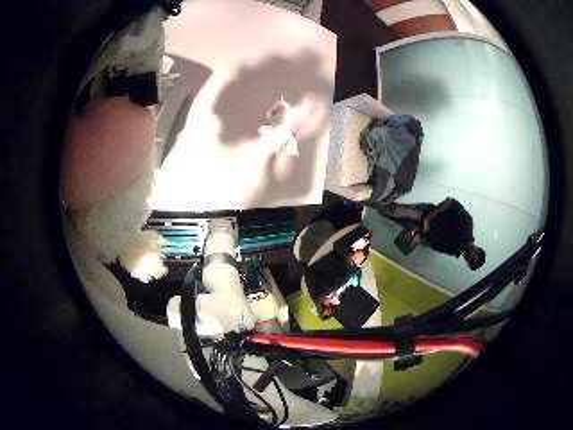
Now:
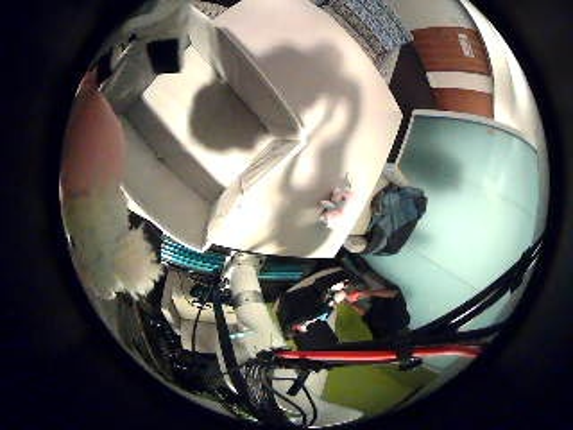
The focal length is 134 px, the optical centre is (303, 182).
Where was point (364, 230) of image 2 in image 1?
[365, 175]
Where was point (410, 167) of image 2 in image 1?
[394, 100]
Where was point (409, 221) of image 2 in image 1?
[409, 151]
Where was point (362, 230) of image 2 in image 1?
[363, 176]
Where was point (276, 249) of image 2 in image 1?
[236, 201]
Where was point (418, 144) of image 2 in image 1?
[393, 76]
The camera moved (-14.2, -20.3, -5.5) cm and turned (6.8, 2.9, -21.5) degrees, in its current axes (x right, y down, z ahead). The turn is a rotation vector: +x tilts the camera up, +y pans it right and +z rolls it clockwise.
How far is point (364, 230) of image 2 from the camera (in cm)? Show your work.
In image 1: (365, 175)
Lens distortion: too large to triangulate
Depth by eye: about 122.4 cm
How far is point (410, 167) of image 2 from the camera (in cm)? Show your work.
In image 1: (394, 100)
Lens distortion: too large to triangulate
Depth by eye: about 181.7 cm
